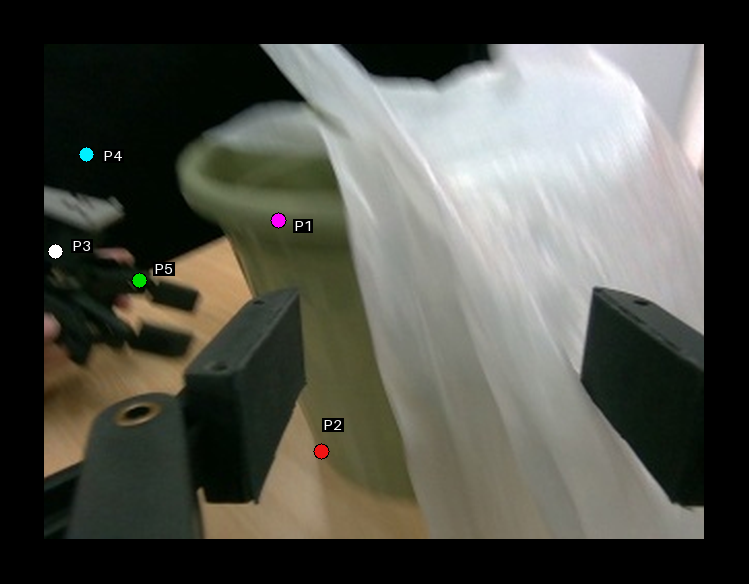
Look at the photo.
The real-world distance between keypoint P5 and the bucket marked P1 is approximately 0.301 m.
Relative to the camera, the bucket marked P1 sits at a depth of 0.157 m.
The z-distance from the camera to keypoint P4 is 0.792 m.
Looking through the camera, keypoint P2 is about 0.295 m away.
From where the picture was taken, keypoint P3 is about 0.329 m away.
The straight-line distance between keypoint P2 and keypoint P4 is 0.753 m.
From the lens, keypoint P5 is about 0.404 m away.
